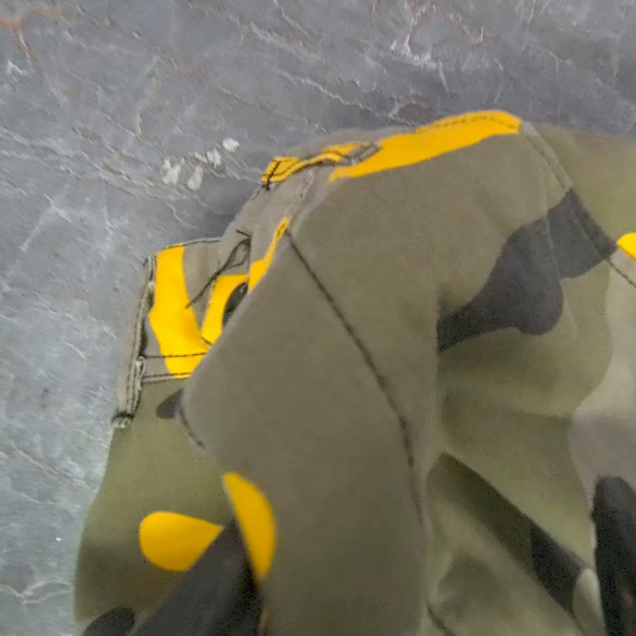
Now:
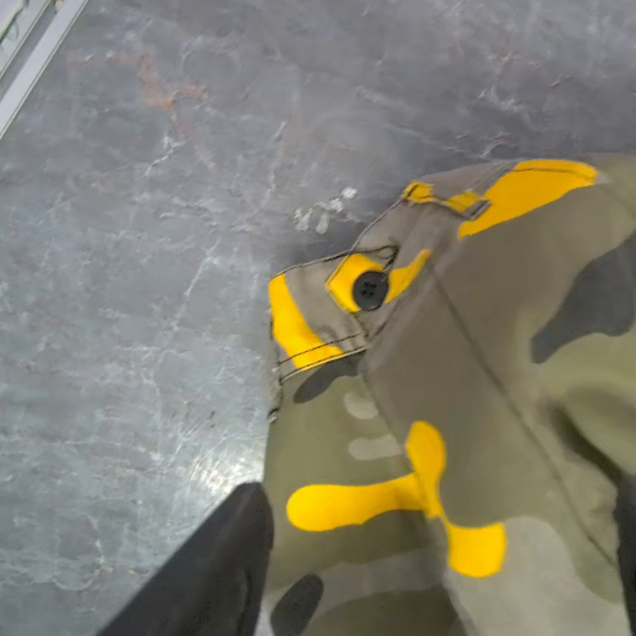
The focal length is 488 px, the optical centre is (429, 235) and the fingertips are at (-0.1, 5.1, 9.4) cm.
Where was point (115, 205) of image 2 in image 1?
out of view
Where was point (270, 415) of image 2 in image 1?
[119, 418]
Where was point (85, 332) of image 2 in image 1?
out of view
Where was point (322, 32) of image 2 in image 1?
out of view
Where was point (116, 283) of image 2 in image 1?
out of view
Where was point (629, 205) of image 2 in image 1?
[555, 167]
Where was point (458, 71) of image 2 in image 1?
[368, 17]
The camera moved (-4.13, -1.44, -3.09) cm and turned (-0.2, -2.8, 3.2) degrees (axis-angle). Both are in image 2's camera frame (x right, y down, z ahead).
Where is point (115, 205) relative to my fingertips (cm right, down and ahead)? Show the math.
Same point in image 1: out of view, so can't triangulate
Depth by eye ~ 25.2 cm
Right of the camera ~ -16.3 cm
Down from the camera ~ -1.4 cm
Offset = (right, down, depth) - fingertips = (-16.3, -1.4, 25.2) - (-0.1, 5.1, 9.4) = (-16.2, -6.5, 15.8) cm
Between the fingers? no
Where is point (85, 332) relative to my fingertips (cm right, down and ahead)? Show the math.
Same point in image 1: out of view, so can't triangulate
Depth by eye ~ 24.7 cm
Right of the camera ~ -17.5 cm
Down from the camera ~ 4.6 cm
Offset = (right, down, depth) - fingertips = (-17.5, 4.6, 24.7) - (-0.1, 5.1, 9.4) = (-17.4, -0.5, 15.3) cm
Between the fingers? no
